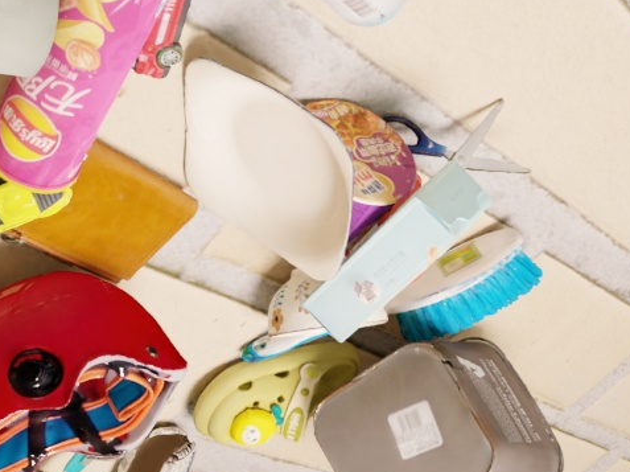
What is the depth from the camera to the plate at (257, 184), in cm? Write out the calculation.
Edges: (192, 60), (329, 279)
Real span across the line of sight ≈ 19.9 cm
Apparent span = sqrt((329 - 192)^2 + (279 - 60)^2) = 258 px
Focal length ≈ 1210 px
Distance from the camera = focal length * real span / apparent span = 1210 * 19.9 / 258 = 93.3 cm
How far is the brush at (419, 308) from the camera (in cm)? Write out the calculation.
Edges: (241, 348), (542, 276)
Real span across the line of sight ≈ 31.7 cm
Apparent span = sqrt((542 - 241)^2 + (348 - 276)^2) = 309 px
Distance from the camera = focal length * real span / apparent span = 1210 * 31.7 / 309 = 124.1 cm
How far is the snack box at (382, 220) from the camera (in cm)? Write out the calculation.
Edges: (346, 251), (425, 175)
Real span across the line of sight ≈ 9.9 cm
Apparent span = sqrt((425 - 346)^2 + (251 - 175)^2) = 110 px
Distance from the camera = focal length * real span / apparent span = 1210 * 9.9 / 110 = 108.9 cm
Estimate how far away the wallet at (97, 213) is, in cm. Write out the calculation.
Edges: (2, 236), (197, 203)
Real span across the line of sight ≈ 15.7 cm
Apparent span = sqrt((197 - 2)^2 + (236 - 203)^2) = 198 px
Distance from the camera = focal length * real span / apparent span = 1210 * 15.7 / 198 = 95.9 cm
